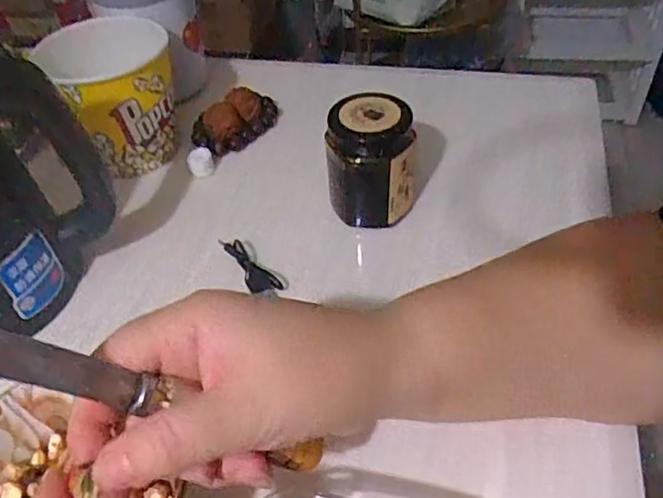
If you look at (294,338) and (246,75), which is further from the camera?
(246,75)

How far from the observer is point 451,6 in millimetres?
1350

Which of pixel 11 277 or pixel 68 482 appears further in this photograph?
pixel 11 277

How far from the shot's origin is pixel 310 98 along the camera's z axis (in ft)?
1.987

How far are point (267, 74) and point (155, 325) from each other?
447 millimetres

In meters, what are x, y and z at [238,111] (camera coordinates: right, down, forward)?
(-0.086, -0.126, 0.555)

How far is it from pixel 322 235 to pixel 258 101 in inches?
6.89

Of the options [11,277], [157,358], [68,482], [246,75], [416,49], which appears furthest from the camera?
[416,49]

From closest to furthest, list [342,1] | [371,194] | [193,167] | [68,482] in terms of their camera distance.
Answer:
1. [68,482]
2. [371,194]
3. [193,167]
4. [342,1]

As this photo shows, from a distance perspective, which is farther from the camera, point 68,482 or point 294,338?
point 294,338

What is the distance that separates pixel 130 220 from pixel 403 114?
25.3cm

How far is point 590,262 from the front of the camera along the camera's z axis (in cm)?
31.7

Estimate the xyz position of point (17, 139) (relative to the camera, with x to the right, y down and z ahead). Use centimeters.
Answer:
(-19.9, -6.9, 37.8)

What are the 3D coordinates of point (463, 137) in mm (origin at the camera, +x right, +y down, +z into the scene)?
(114, -96, 529)

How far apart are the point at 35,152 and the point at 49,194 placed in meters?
0.031

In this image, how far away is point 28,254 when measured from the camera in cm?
39.9

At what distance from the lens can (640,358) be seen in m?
0.309

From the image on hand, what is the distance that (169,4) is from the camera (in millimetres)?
541

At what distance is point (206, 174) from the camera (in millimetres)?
526

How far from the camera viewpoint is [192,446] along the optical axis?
0.700 ft

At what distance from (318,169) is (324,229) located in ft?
0.272

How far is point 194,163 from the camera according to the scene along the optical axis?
52.4 cm

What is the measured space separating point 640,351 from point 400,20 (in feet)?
3.691
